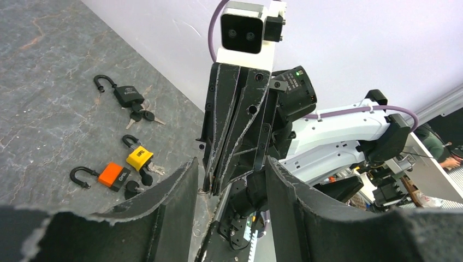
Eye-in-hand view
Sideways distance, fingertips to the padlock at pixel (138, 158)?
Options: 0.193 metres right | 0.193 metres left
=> 0.193 metres left
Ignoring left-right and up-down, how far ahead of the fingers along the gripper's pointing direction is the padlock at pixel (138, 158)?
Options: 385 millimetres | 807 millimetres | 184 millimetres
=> 184 millimetres
